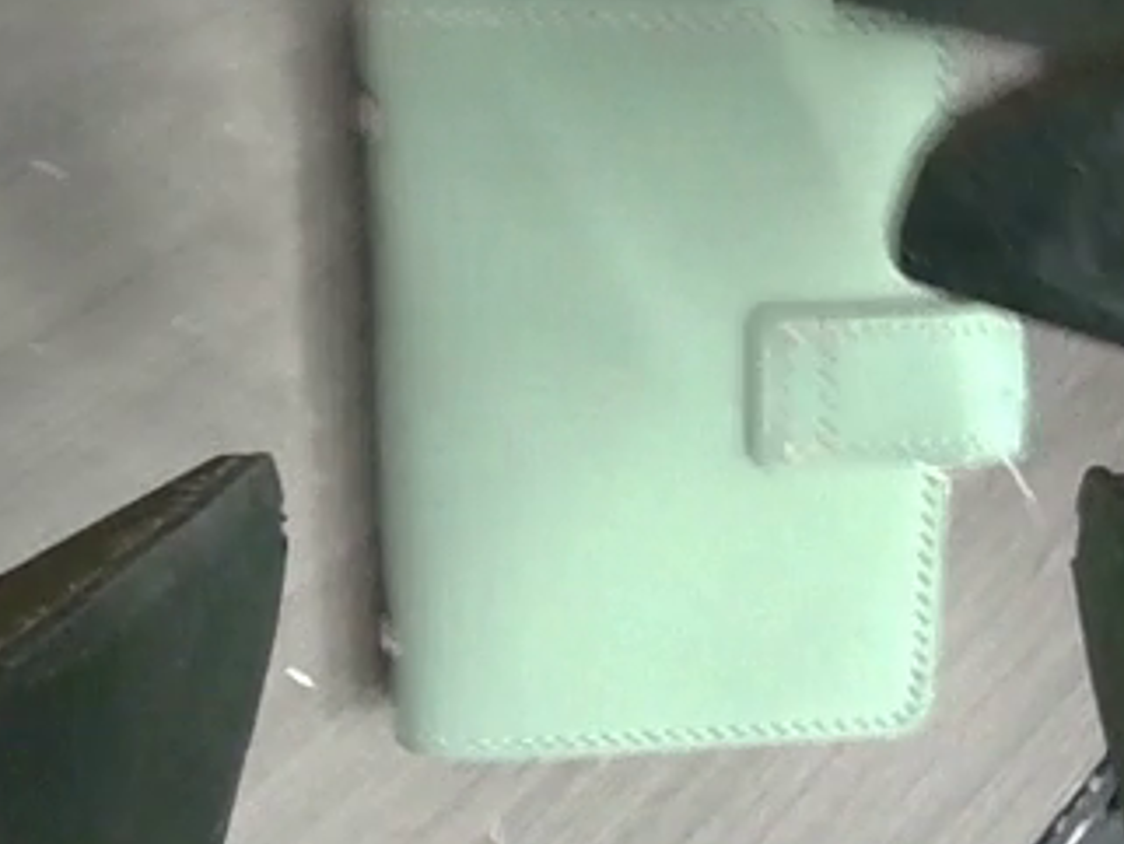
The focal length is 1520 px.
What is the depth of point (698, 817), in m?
0.272
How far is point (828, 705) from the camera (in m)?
0.216
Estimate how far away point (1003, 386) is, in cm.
20.6
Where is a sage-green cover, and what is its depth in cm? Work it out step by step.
Location: (684, 397)
Opposite edges: (377, 375), (1021, 352)
Size in the image = sqrt((1021 - 377)**2 + (375 - 352)**2) = 644 px
True size ~ 8.6 cm
Depth = focal length * true size / size in the image = 1520 * 8.6 / 644 = 20.3 cm
